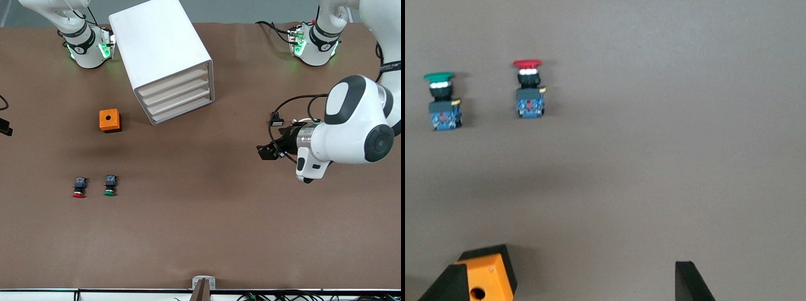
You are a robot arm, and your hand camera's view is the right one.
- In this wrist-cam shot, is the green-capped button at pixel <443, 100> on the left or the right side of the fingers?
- left
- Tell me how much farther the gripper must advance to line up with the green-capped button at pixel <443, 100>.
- approx. 33.5 centimeters
